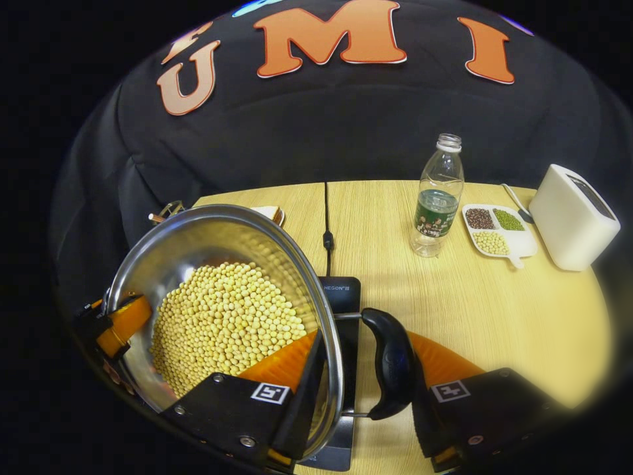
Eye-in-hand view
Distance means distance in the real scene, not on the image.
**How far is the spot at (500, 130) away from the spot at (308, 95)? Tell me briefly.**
About 503 millimetres, straight-line.

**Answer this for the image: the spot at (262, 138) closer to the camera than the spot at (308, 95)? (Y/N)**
N

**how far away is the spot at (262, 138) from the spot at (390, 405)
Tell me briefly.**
Estimated: 648 millimetres.

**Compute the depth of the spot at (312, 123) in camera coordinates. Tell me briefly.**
Roughly 483 millimetres from the viewpoint.

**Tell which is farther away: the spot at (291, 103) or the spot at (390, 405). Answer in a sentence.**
The more distant is the spot at (291, 103).

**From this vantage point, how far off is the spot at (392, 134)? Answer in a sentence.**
It's about 468 millimetres away.

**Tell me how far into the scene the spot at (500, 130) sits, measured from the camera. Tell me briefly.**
Approximately 350 millimetres.

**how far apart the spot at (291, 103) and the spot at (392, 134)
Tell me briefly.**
approx 270 millimetres

